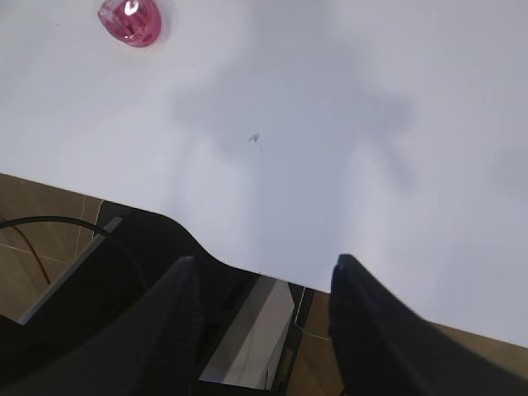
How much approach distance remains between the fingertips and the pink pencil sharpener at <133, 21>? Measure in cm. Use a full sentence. Ignoring sideways offset, the pink pencil sharpener at <133, 21> is ahead of the fingertips along the tool axis by 20.4cm.
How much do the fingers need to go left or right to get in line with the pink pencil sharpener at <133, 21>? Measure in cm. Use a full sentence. The left-right offset of the pink pencil sharpener at <133, 21> with respect to the end effector is 8.4cm to the left.
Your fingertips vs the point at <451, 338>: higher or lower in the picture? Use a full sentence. In the picture, the fingertips appear higher than the point at <451, 338>.
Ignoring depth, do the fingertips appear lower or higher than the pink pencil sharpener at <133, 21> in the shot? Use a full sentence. In the shot, the fingertips appear lower than the pink pencil sharpener at <133, 21>.
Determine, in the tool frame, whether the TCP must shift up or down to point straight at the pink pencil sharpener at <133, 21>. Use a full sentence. In the gripper's own frame, the vertical direction toward the pink pencil sharpener at <133, 21> is up.
